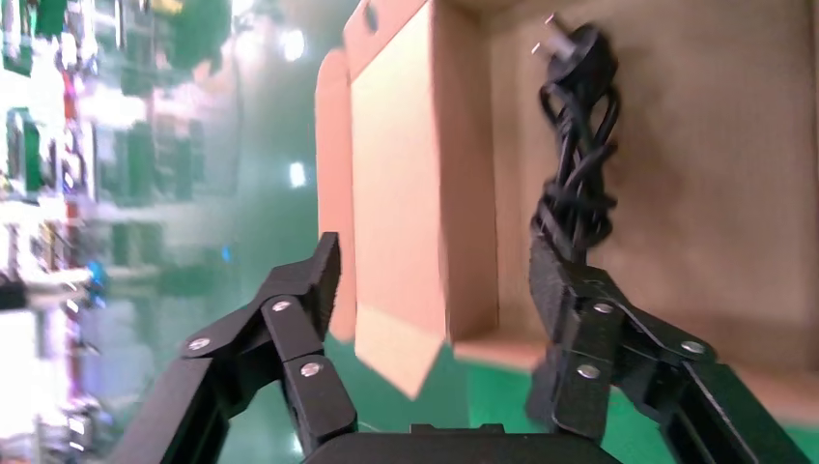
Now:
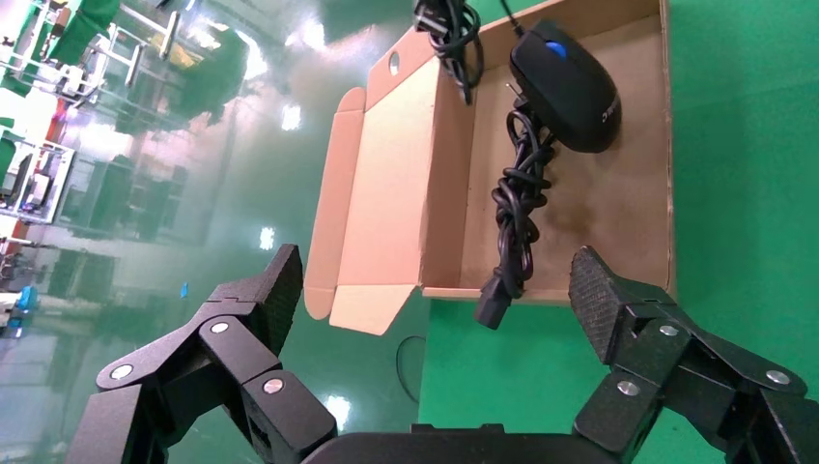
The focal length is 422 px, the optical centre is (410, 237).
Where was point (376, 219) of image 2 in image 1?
[385, 233]
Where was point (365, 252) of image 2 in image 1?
[379, 273]
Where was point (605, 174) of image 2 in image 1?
[697, 179]
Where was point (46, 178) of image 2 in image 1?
[77, 157]
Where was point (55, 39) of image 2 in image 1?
[33, 9]
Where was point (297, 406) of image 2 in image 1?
on the gripper
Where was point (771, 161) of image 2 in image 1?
out of view
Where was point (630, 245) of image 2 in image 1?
[744, 290]
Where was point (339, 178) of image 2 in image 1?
[335, 174]
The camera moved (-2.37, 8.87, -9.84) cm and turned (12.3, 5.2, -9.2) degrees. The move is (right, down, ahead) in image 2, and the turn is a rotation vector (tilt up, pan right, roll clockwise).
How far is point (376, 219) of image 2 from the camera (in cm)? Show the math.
Match in image 1: (385, 233)
Lens distortion: small
Corrected for the turn = (385, 233) rotated by (-12.3, -5.2, 9.2) degrees = (339, 318)
Parallax in y = 318 - 219 = 99 px
Pixels from centre = 318 - 237 = 81 px
Depth = (focal length · move down - pixels from centre · move ahead) / parallax = (422 · 8.87 - 81 · (-9.84)) / 99 = (3743.14 - (-797.04)) / 99 = 4540.18 / 99 = 45.9 cm
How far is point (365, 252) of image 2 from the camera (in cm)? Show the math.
Match in image 1: (379, 273)
Lens distortion: small
Corrected for the turn = (379, 273) rotated by (-12.3, -5.2, 9.2) degrees = (325, 359)
Parallax in y = 359 - 252 = 107 px
Pixels from centre = 359 - 237 = 122 px
Depth = (focal length · move down - pixels from centre · move ahead) / parallax = (422 · 8.87 - 122 · (-9.84)) / 107 = (3743.14 - (-1200.48)) / 107 = 4943.62 / 107 = 46.2 cm
